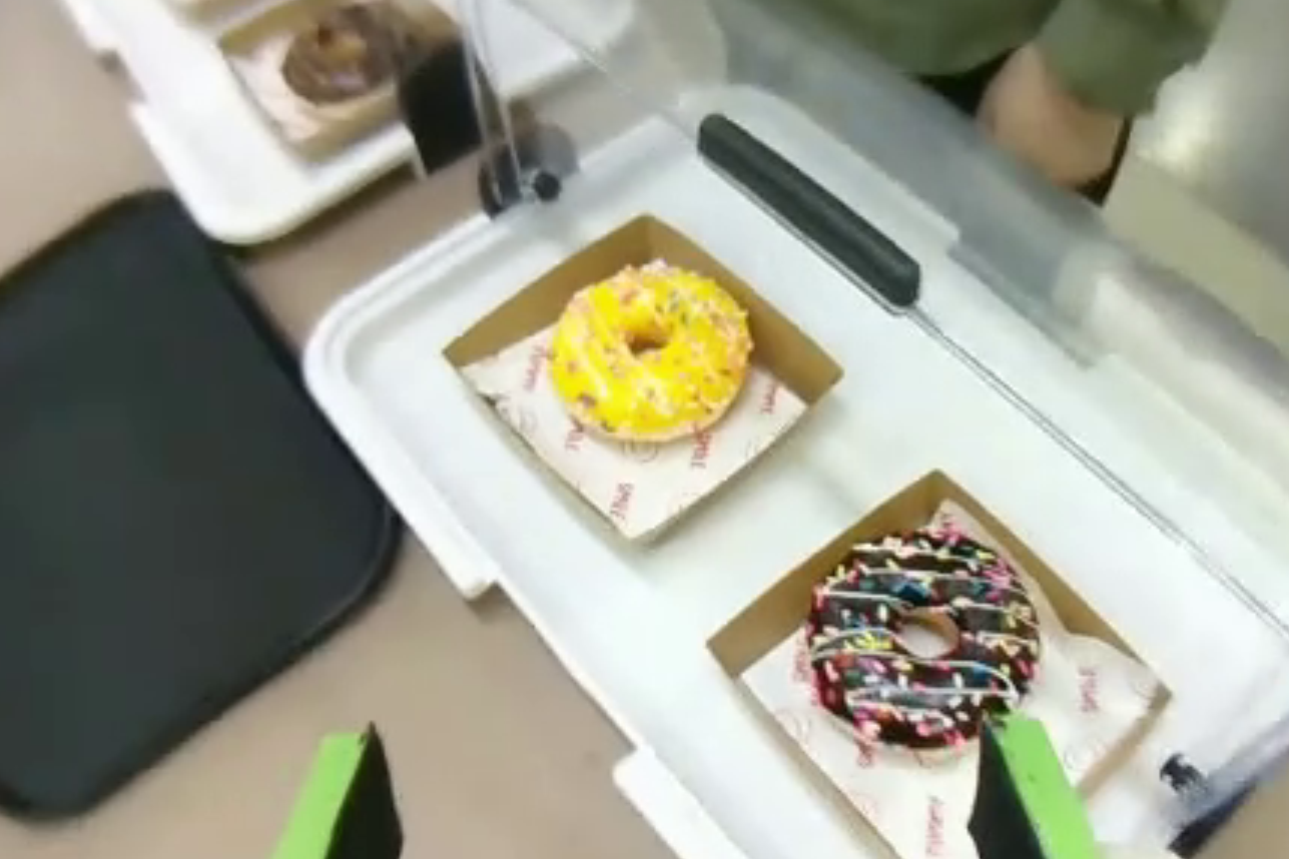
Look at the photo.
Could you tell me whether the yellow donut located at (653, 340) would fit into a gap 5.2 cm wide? No
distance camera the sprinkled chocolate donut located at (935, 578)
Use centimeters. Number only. 41.8
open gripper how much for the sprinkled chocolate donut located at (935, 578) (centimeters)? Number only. 9.0
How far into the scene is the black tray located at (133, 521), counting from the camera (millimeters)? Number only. 483
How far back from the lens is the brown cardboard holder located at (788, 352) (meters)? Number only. 0.498
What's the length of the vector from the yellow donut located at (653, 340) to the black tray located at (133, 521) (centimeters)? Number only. 27.8
